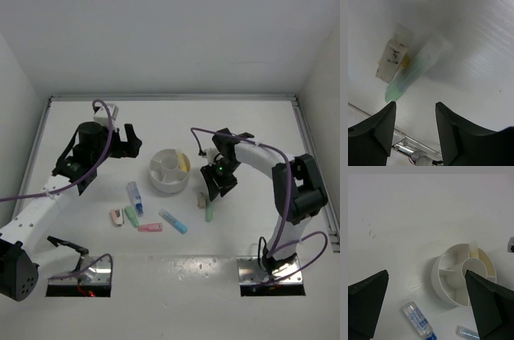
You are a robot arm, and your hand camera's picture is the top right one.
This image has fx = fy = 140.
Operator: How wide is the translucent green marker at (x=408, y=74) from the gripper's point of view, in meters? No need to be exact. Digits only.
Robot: 0.02
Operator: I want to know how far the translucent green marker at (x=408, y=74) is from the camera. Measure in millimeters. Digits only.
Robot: 165
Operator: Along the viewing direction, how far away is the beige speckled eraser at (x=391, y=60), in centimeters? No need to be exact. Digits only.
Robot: 14
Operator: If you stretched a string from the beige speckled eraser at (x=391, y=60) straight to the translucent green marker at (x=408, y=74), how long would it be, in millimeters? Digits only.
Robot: 30
